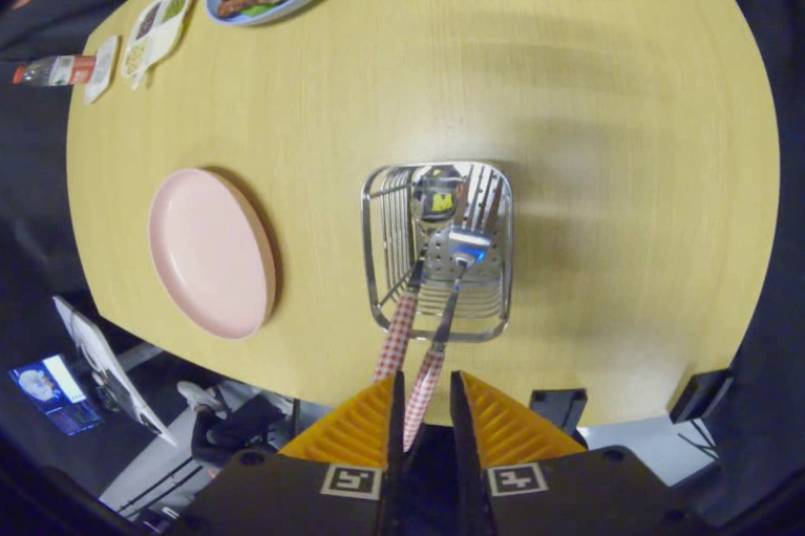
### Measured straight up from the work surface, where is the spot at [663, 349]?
0.0 centimetres

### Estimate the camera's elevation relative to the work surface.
26.2 centimetres

